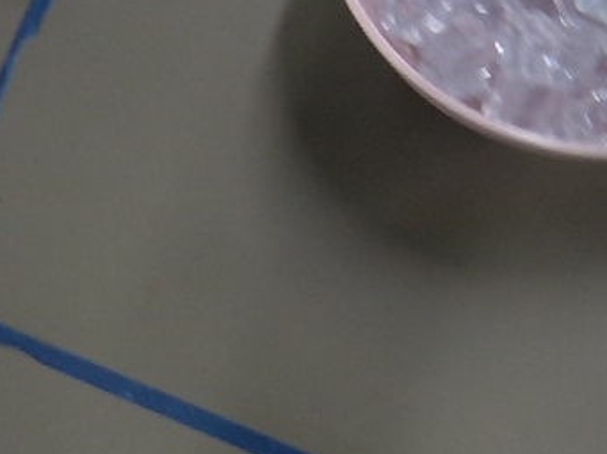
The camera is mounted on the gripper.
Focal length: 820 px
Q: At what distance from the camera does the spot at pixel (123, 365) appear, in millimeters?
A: 358 mm
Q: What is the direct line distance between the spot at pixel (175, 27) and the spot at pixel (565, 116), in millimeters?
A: 175 mm
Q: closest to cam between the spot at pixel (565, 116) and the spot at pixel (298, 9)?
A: the spot at pixel (565, 116)
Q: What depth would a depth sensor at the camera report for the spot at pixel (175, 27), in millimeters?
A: 376 mm
